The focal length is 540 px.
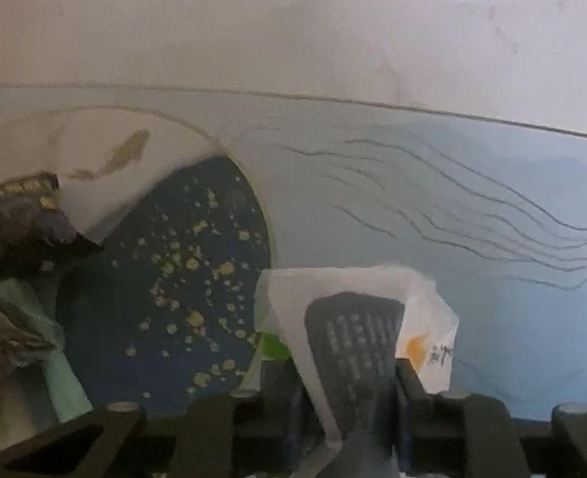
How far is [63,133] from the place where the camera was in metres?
0.302

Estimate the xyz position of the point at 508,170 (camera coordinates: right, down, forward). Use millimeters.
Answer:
(111, -36, 272)

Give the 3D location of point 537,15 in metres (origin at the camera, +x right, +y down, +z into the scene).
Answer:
(0.181, -0.171, 0.368)

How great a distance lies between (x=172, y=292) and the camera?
0.235 metres

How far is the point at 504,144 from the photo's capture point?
28.3 centimetres

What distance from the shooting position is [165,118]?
304 mm

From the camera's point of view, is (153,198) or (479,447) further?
(153,198)

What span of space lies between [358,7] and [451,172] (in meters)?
0.171

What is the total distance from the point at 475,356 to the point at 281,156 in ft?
0.453

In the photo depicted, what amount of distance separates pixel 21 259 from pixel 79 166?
0.255 feet

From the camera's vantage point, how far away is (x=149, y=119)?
0.997ft

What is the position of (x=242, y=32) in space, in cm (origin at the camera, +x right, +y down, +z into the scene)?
(-3.6, -13.9, 35.8)

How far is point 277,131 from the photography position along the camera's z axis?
11.55 inches

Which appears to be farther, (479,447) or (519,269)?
(519,269)

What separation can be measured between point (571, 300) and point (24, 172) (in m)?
0.288

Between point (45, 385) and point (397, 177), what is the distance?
19.0 cm

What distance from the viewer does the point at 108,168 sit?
282 mm

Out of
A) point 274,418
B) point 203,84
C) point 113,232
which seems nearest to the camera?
point 274,418

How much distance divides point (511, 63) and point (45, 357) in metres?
0.316

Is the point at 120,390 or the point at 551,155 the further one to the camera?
the point at 551,155

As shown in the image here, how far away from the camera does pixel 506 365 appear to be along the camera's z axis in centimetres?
20.9

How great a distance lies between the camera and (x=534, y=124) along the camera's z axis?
0.965 feet

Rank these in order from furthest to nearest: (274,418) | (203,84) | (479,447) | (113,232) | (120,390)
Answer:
1. (203,84)
2. (113,232)
3. (120,390)
4. (274,418)
5. (479,447)
